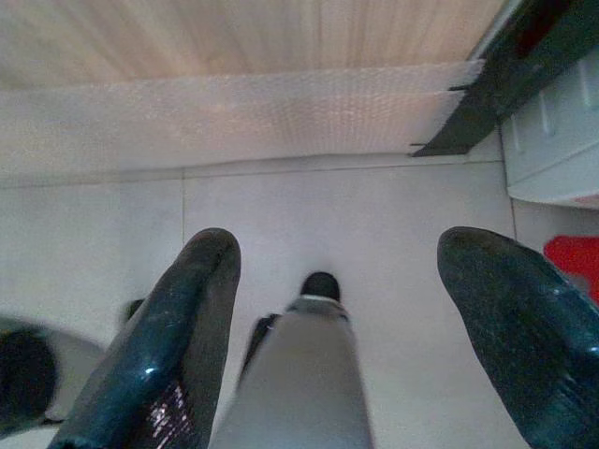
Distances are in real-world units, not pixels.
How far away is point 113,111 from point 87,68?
0.272 ft

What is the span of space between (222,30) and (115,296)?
520 millimetres

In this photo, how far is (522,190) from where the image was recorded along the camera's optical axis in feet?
1.889

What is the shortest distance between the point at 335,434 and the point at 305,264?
49.9 centimetres

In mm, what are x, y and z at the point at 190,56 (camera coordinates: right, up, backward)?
(-104, 157, -356)

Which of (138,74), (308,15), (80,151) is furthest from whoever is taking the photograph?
(80,151)

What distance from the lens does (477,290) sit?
8.2 centimetres

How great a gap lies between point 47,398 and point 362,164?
52.8 centimetres

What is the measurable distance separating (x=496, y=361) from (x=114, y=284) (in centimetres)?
69.6

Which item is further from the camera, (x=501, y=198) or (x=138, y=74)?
(x=501, y=198)

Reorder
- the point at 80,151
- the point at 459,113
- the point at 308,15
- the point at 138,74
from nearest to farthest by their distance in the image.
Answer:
the point at 308,15, the point at 138,74, the point at 459,113, the point at 80,151

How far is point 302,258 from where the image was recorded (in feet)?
2.098

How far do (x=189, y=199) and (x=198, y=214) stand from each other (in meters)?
0.033

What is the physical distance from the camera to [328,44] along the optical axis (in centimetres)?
33.7

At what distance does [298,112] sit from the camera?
0.459 meters

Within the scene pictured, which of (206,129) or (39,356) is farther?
(206,129)

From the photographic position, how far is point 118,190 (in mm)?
683

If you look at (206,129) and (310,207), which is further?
(310,207)

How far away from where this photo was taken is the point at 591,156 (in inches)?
16.10

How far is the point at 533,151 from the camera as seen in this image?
524 millimetres

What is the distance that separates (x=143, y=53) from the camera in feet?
1.148

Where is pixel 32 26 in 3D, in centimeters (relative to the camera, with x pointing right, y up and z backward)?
(-22.7, 16.5, -31.6)

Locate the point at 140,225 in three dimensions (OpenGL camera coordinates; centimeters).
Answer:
(-28.5, -1.0, -67.1)
